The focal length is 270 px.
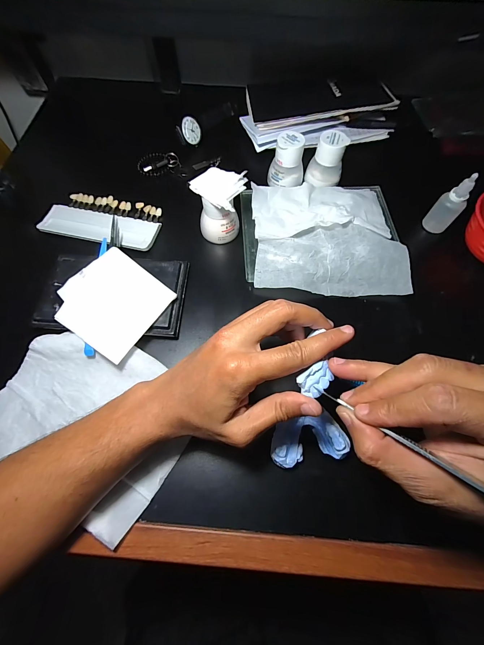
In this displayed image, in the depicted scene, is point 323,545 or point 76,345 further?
point 76,345

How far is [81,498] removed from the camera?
0.196 m

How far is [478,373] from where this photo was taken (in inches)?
5.85

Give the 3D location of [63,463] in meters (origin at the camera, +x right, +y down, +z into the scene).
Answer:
(-0.126, 0.099, 0.192)

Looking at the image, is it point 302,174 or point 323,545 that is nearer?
point 323,545

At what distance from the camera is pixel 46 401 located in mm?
267

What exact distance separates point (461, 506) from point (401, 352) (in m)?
0.171

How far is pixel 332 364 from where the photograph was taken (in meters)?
0.195

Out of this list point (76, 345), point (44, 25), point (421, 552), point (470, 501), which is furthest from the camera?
point (44, 25)

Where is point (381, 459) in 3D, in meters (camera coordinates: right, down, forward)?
(0.081, 0.080, 0.158)

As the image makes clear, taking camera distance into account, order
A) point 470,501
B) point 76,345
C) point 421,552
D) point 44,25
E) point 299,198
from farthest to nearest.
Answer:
point 44,25 > point 299,198 > point 76,345 > point 421,552 > point 470,501

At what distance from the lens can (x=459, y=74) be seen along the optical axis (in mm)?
452

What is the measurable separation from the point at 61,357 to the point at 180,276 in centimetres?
14.8

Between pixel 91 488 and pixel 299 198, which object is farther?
pixel 299 198

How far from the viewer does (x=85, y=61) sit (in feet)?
1.624

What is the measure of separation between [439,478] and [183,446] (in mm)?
194

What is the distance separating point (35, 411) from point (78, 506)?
11.4 centimetres

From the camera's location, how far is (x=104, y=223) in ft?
1.188

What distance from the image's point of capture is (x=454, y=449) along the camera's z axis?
0.149 meters

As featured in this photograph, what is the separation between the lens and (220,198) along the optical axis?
0.966ft

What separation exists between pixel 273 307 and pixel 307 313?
0.029m

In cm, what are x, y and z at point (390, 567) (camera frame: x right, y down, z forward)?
(11.9, 19.5, 21.7)

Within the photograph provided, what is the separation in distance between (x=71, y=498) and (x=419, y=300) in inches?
15.18
